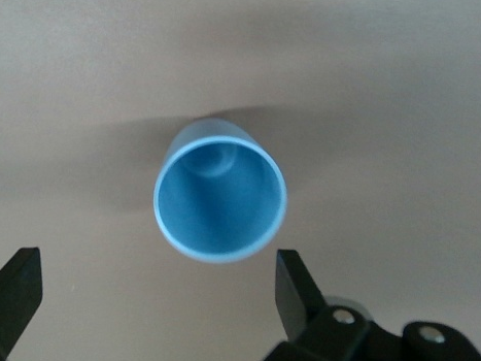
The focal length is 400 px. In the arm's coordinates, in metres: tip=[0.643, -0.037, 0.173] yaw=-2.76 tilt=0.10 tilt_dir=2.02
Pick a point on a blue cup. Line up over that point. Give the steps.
Blue cup: at (219, 194)
Spot straight below the gripper: (164, 213)
Gap right in the picture ≈ 0.039 m
Gap up in the picture ≈ -0.017 m, ignoring height (the point only appears above the landing spot because of the viewpoint)
Picture right, in the arm's axes = (cos(yaw), sin(yaw)) = (cos(-2.76), sin(-2.76)) = (-0.928, -0.372)
Picture up, in the arm's axes = (-sin(yaw), cos(yaw)) = (0.372, -0.928)
Move = gap right × picture right + gap up × picture up = 0.039 × (-0.928, -0.372) + (-0.017) × (0.372, -0.928) = (-0.043, 0.001) m
New position = tip + move = (0.643, -0.037) + (-0.043, 0.001) = (0.600, -0.036) m
Length of the move = √((-0.043)² + 0.001²) = 0.043 m
Already lined up (within 0.02 m)? 0.043 ≥ 0.02, so no
